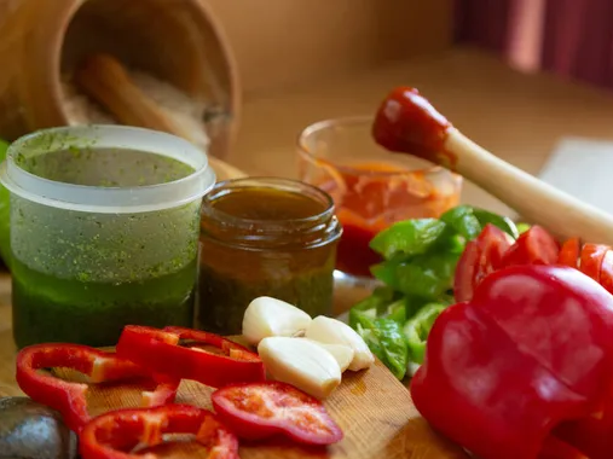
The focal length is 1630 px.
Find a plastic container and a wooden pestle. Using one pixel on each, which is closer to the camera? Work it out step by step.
Plastic container: at (102, 232), depth: about 73.0 cm
Wooden pestle: at (133, 103), depth: about 92.5 cm
Depths: 73.0 < 92.5
Answer: plastic container
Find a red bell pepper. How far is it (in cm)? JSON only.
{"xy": [87, 366], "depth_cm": 70.6}
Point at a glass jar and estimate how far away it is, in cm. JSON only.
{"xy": [370, 185], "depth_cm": 86.0}
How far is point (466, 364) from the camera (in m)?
0.677
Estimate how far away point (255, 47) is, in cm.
121.2
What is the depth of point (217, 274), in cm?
79.1
